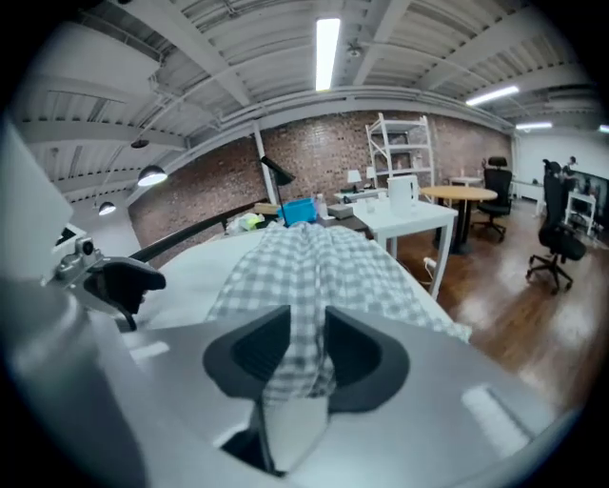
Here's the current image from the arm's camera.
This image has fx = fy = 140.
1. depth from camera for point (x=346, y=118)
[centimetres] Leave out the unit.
229.9
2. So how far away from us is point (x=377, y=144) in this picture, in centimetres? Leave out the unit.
241.7
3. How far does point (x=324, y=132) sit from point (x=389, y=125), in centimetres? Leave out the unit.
120.2
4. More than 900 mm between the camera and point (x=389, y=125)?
Yes
